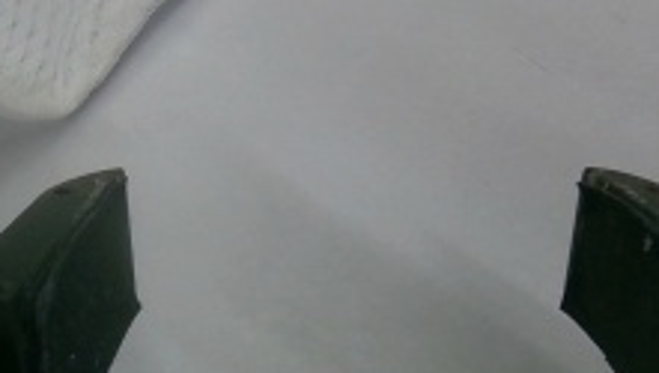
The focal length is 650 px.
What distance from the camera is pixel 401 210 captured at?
0.142m

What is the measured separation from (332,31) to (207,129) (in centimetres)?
4.1

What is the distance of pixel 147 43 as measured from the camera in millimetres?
166

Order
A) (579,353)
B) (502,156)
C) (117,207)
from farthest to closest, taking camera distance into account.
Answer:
(502,156) → (579,353) → (117,207)

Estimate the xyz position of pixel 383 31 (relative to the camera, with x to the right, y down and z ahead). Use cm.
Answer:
(1.3, -3.9, 16.4)

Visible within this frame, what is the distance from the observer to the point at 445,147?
14.8 cm

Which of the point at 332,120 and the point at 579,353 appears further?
the point at 332,120

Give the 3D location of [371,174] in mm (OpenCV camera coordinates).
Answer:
(9, -3, 147)

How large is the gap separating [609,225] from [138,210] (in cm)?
9.9

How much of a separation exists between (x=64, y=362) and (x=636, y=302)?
7.3 cm

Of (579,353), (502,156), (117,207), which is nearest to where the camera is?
(117,207)

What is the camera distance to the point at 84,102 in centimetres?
15.8

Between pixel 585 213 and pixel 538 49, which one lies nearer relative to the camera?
pixel 585 213

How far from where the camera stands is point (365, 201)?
0.473 feet

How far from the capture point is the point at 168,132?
155 mm

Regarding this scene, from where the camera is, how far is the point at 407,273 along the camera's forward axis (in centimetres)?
13.5

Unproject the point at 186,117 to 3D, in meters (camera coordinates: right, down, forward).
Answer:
(-0.035, -0.017, 0.156)

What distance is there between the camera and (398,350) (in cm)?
12.8

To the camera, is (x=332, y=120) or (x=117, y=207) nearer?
(x=117, y=207)

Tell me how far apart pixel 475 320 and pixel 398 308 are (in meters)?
0.015

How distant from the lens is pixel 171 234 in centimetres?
14.2

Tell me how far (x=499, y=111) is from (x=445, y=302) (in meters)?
0.048

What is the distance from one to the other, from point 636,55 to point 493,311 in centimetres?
7.3
